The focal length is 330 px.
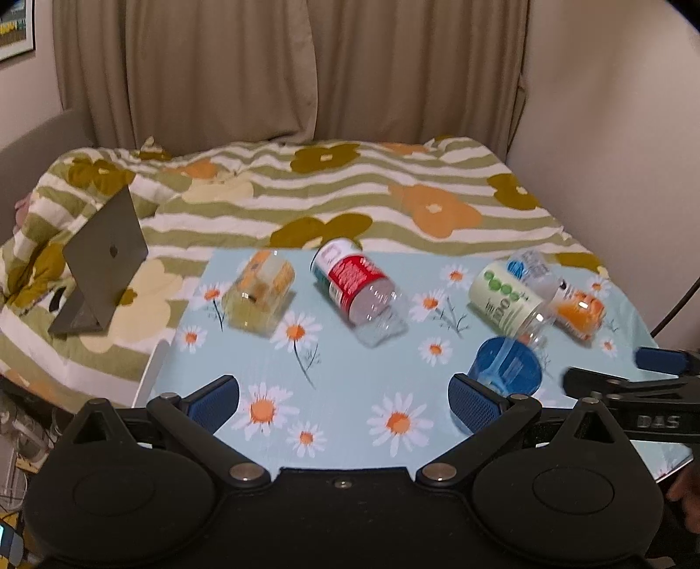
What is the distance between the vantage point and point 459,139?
126.8 cm

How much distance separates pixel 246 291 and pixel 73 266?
42.2cm

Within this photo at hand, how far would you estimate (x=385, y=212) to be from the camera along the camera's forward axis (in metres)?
0.822

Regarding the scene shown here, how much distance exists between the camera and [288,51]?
0.979m

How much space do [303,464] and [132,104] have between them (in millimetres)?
1665

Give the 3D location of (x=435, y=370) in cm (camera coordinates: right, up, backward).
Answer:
(10.0, -7.2, -33.7)

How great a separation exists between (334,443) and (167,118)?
1620 millimetres

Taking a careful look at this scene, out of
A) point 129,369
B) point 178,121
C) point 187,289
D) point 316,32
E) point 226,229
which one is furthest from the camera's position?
point 178,121

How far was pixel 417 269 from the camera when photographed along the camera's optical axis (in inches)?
17.77

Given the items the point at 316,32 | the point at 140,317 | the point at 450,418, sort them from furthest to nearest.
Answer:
the point at 316,32 → the point at 140,317 → the point at 450,418

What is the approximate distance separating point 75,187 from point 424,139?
151.6cm

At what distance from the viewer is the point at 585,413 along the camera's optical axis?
76mm

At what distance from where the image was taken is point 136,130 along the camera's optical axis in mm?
1207

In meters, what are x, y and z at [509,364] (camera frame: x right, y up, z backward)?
(0.153, -0.056, -0.268)

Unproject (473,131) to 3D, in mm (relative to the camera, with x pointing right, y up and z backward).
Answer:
(645, 849, -1360)

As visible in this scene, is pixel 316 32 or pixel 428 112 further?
pixel 428 112

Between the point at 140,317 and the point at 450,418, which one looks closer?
the point at 450,418

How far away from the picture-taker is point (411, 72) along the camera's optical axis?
115.6 cm

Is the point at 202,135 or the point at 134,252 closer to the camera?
the point at 134,252

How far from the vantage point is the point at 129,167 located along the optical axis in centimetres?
102.2

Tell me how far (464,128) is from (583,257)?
42.26 inches

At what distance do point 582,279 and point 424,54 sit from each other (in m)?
1.232

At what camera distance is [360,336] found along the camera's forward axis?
366 millimetres
